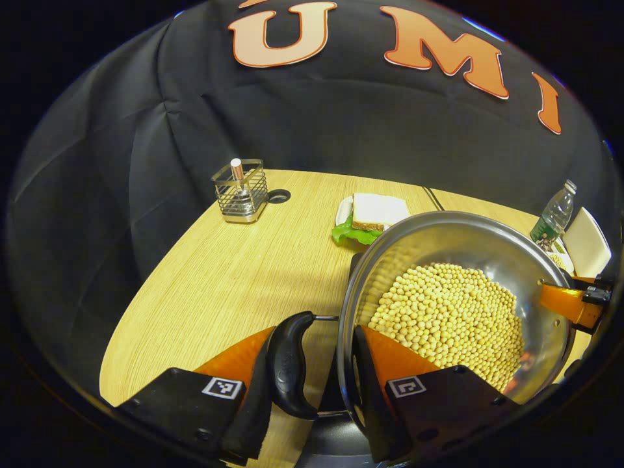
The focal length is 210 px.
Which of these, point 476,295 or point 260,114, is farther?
point 260,114

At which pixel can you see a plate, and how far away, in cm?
(344,212), 31.5 cm

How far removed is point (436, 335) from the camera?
0.460 ft

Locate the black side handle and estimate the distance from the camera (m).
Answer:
[289, 364], 0.092 m

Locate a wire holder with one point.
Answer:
(240,192)

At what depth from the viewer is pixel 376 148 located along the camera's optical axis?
432 mm

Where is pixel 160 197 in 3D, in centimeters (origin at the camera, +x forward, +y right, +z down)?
(52.8, -49.5, -13.7)

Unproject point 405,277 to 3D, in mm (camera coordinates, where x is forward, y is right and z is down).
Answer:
(197, 98, 52)

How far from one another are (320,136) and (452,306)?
458mm

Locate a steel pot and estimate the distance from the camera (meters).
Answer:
[468, 237], 0.185 meters

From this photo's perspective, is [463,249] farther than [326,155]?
No

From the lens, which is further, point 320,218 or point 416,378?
point 320,218

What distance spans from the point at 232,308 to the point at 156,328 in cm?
11.6

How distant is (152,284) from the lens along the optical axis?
0.739ft

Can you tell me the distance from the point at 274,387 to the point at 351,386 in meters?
0.040

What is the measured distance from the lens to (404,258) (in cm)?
19.3

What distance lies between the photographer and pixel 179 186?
578 mm

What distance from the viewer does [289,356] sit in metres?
0.097

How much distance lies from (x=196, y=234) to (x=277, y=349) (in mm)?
274

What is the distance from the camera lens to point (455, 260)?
0.664 feet

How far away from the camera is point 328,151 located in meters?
0.463
